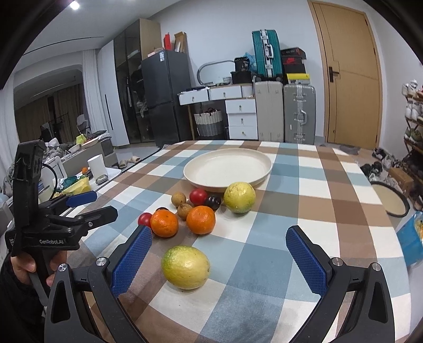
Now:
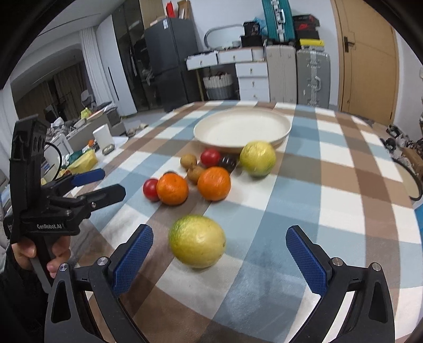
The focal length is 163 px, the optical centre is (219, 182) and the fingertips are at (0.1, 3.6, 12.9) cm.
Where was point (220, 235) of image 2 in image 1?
[205, 262]
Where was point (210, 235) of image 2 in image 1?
[196, 261]
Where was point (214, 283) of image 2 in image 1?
[200, 303]
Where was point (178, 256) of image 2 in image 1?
[170, 278]
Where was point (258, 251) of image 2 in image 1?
[239, 276]
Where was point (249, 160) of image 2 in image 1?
[232, 199]
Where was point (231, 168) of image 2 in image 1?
[216, 207]
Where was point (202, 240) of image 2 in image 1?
[190, 265]
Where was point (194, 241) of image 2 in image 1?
[183, 266]
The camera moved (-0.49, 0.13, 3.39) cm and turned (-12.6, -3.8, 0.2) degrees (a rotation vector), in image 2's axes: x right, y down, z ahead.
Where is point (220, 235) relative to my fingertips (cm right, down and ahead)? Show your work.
Match in image 1: (205, 262)
Lens distortion: too large to triangulate
Depth ≈ 14.1 cm
Right of the camera ≈ 0.2 cm
Down from the camera ≈ 4.8 cm
Offset = (right, down, depth) − fingertips = (0.2, 4.8, 14.1) − (0.1, 3.6, 12.9) = (0.1, 1.2, 1.2) cm
Between the fingers? maybe
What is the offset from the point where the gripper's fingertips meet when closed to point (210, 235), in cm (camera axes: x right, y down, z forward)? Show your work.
Match in image 1: (196, 261)
Lens distortion: too large to triangulate
Depth ≈ 13.5 cm
Right of the camera ≈ -0.8 cm
Down from the camera ≈ 4.6 cm
Offset = (right, down, depth) − fingertips = (-0.8, 4.6, 13.5) − (0.1, 3.6, 12.9) = (-0.9, 1.0, 0.6) cm
Between the fingers? maybe
